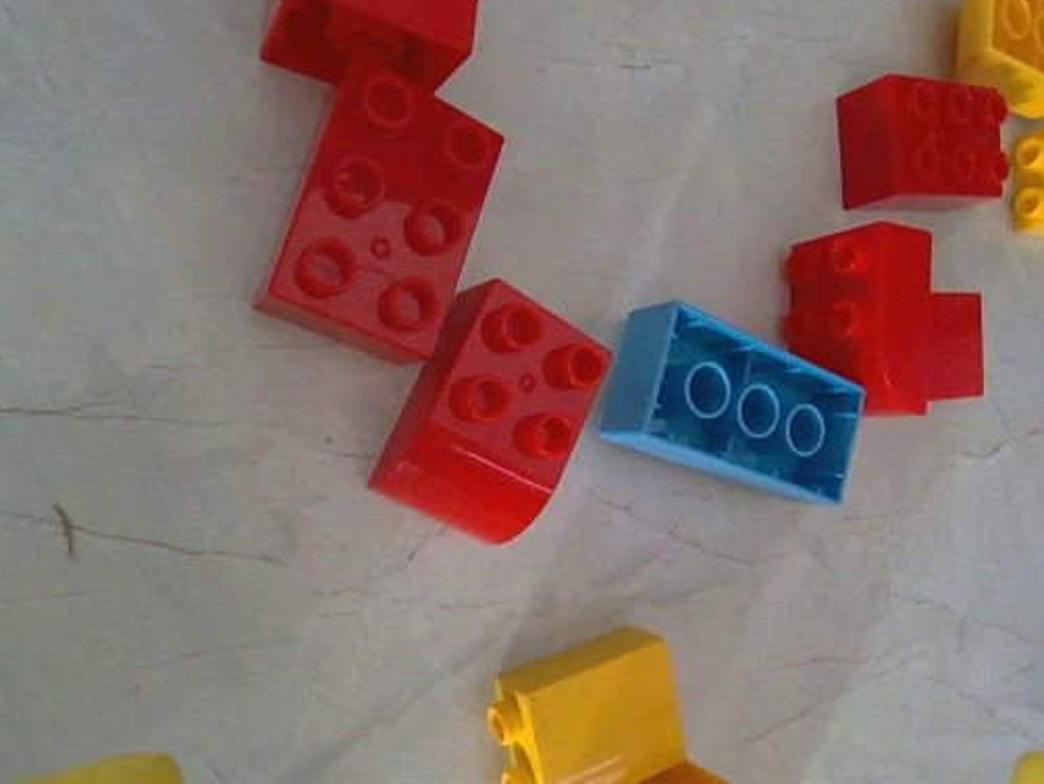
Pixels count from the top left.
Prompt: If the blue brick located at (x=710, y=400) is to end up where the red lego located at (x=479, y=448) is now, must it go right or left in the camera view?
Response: left

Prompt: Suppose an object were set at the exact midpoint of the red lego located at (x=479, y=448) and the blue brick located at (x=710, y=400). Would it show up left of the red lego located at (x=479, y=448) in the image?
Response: no

